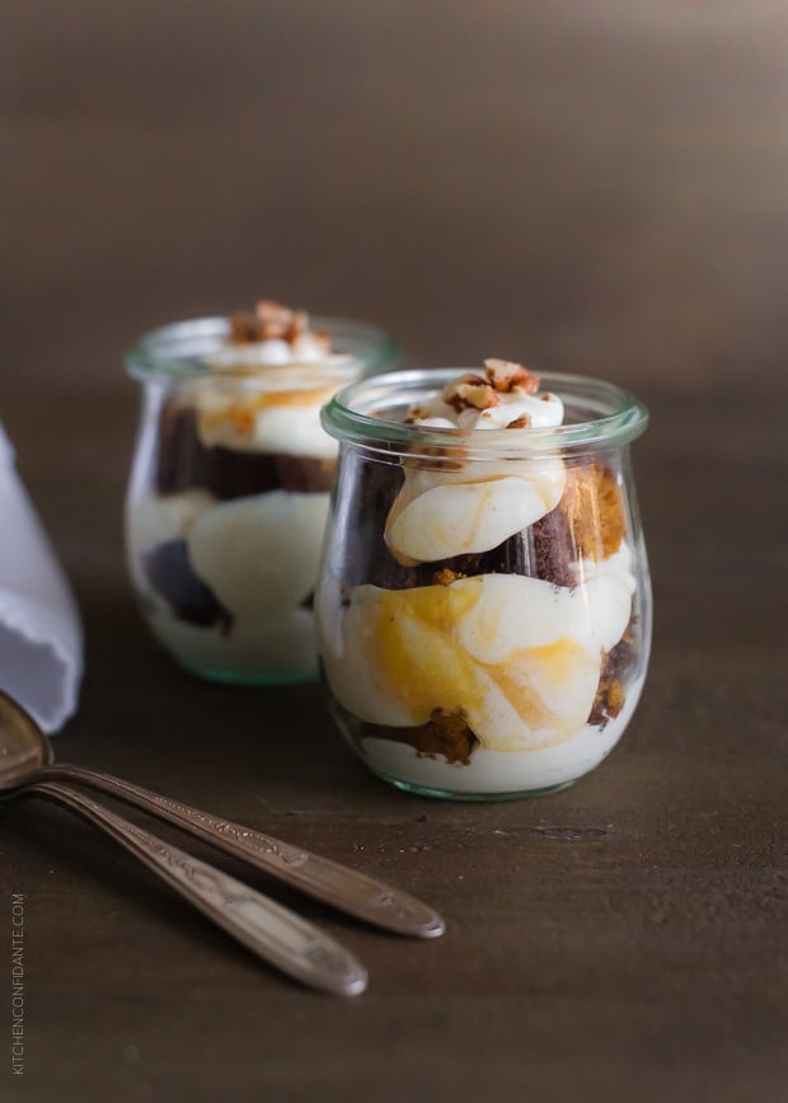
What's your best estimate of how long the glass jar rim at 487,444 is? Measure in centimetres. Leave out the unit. 6.8
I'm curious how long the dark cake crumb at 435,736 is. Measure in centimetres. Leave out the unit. 2.3
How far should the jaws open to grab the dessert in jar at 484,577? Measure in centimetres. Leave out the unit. 6.7
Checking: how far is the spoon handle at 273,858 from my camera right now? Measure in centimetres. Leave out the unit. 38.8
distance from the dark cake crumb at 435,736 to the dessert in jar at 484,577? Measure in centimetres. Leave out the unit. 3.7
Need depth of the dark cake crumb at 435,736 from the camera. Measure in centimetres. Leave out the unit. 41.6
